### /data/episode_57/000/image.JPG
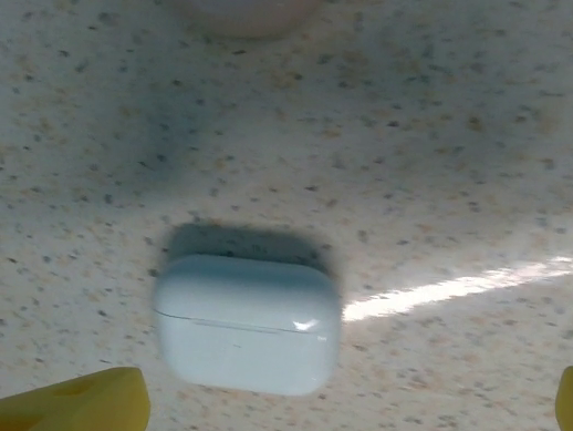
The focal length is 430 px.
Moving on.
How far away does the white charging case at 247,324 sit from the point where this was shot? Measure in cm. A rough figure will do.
13 cm.
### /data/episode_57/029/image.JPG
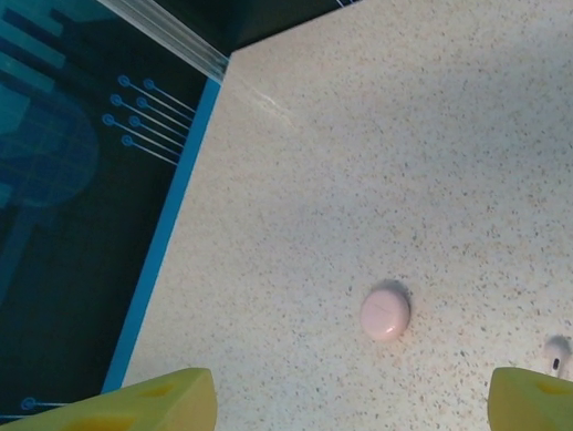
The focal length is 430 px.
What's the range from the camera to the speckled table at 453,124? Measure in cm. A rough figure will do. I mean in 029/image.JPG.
44 cm.
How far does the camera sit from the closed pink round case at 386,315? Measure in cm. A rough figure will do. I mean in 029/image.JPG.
39 cm.
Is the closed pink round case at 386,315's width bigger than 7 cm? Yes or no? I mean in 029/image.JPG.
No.
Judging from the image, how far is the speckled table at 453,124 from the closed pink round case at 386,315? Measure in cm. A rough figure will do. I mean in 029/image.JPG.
20 cm.
